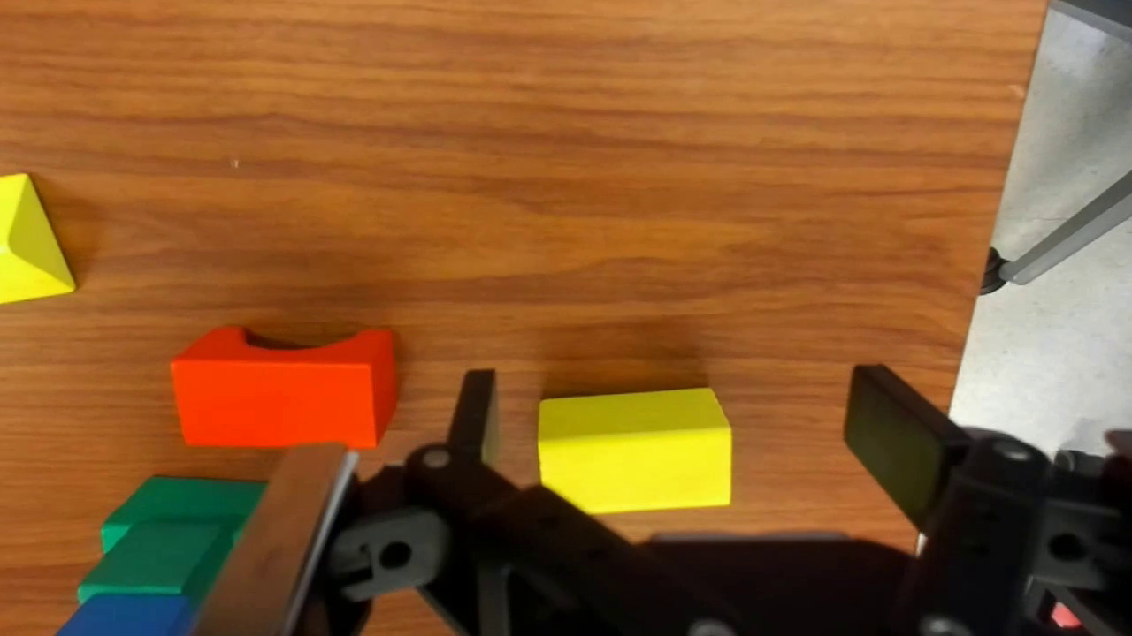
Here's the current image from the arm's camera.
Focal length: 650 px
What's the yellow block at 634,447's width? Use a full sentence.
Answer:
A gripper closing on the yellow block at 634,447 needs an opening of about 3.8 centimetres.
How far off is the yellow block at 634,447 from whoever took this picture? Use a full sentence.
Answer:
Along the camera's viewing axis, the yellow block at 634,447 is 19.9 centimetres out.
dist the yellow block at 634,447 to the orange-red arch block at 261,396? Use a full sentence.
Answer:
The actual distance between the yellow block at 634,447 and the orange-red arch block at 261,396 is close to 11.4 centimetres.
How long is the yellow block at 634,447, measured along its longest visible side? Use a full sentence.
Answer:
The true length of the yellow block at 634,447, not its pixel size, is 5.9 centimetres.
